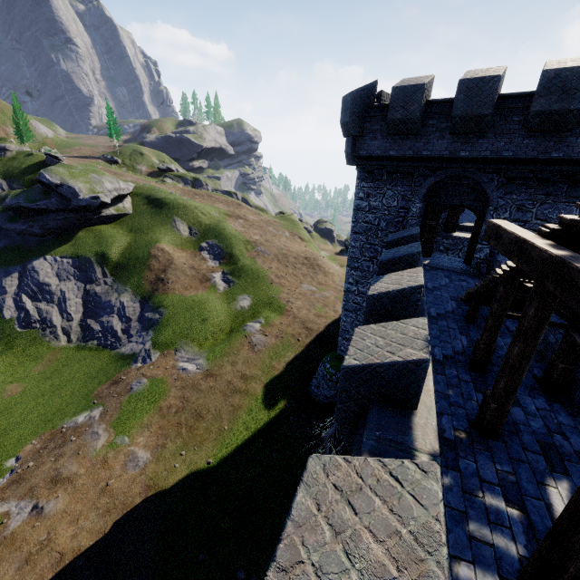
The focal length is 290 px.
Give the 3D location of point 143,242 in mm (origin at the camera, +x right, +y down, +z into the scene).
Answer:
(-19651, -6388, 38938)

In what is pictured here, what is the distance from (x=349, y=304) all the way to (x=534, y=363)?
11.2 m

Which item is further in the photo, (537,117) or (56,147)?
(56,147)

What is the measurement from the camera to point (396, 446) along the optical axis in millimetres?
3945

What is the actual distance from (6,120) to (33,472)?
75.6 meters

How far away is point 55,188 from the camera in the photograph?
117ft

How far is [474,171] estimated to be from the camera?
12.3 m

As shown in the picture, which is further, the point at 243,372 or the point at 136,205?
the point at 136,205

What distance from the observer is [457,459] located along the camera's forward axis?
4.94 meters

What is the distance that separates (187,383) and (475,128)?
22849mm

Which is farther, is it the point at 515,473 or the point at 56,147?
the point at 56,147

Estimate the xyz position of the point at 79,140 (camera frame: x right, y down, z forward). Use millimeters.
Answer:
(-52903, -37430, 72812)

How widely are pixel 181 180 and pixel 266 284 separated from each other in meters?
42.2

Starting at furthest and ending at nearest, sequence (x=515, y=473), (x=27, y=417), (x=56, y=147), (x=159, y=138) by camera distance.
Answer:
(x=159, y=138) → (x=56, y=147) → (x=27, y=417) → (x=515, y=473)

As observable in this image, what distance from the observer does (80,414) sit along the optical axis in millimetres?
21562

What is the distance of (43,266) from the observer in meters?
34.4

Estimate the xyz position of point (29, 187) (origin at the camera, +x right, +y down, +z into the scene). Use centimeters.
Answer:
(-3830, -1512, 4262)

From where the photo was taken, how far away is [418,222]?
1469cm

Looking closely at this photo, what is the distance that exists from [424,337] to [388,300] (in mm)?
2545

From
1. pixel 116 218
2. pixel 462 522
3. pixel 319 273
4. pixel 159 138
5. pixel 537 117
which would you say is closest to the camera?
pixel 462 522

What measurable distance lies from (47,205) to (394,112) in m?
41.9

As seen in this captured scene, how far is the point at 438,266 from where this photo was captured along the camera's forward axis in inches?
552

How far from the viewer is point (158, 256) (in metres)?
37.5
